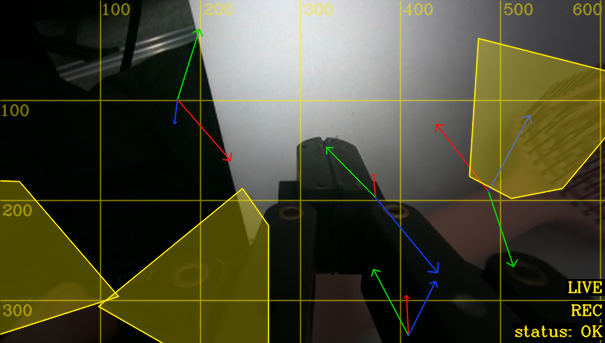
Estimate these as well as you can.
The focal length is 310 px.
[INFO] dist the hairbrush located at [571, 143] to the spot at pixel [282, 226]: 5.3 in.
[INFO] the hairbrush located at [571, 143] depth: 5.2 in.
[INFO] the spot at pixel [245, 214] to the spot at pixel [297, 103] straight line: 2.6 in.
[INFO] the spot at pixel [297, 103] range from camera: 6.7 in.
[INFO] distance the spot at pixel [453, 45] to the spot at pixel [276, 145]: 4.6 in.
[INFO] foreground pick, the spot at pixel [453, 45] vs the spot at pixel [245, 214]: The spot at pixel [245, 214].
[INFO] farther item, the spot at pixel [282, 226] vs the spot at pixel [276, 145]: The spot at pixel [276, 145].
